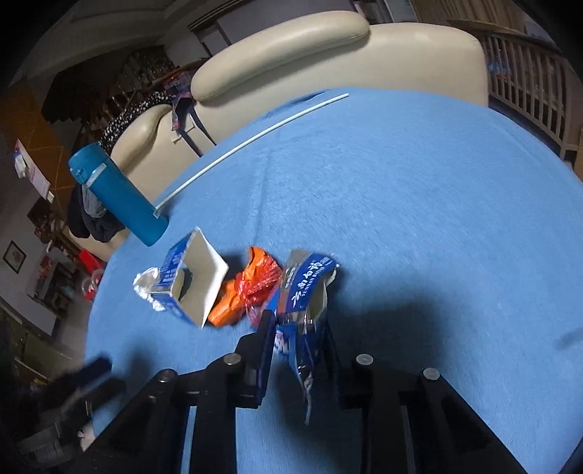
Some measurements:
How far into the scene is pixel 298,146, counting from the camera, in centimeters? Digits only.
32.8
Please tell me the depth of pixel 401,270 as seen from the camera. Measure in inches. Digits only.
5.8
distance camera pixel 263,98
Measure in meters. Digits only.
0.497
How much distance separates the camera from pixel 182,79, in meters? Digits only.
2.034
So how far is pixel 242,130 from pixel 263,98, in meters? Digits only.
0.109
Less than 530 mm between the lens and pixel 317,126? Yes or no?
yes
